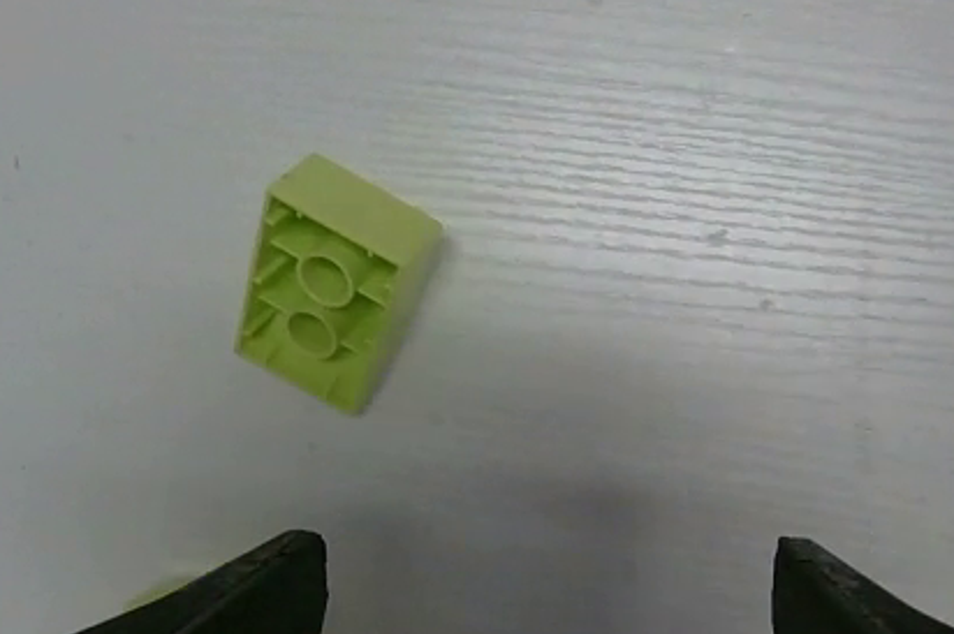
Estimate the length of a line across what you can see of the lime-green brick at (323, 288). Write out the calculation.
Physical size ≈ 4.6 cm
Opposite edges: (281, 373), (374, 186)
Size in the image = √((374 - 281)² + (373 - 186)²) = 209 px
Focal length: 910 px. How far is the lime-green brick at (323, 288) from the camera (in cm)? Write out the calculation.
Distance = focal length × physical size / size in the image = 910 × 4.6 / 209 = 20.0 cm
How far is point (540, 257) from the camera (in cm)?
21.4
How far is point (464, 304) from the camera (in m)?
0.216
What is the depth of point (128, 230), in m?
0.215
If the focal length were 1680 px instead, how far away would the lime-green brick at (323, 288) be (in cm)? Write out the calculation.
Distance = focal length × physical size / size in the image = 1680 × 4.6 / 209 = 37.0 cm
